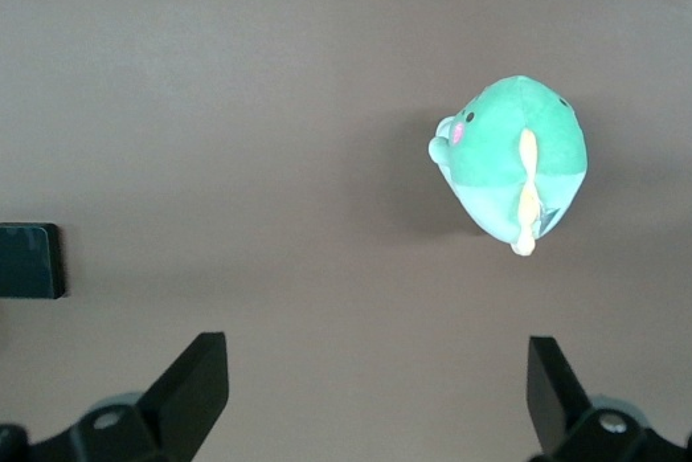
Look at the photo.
Relative to the dinosaur at <516, 162>, where is the phone at <25, 260> along the camera's left/right, up/down and forward/back axes? Answer in centimetres. Roughly is fine. Use signs: + is right and down and forward. -> -50, +11, +20
Is the dinosaur too broad to fit between fingers with a 20 cm opening? -> no
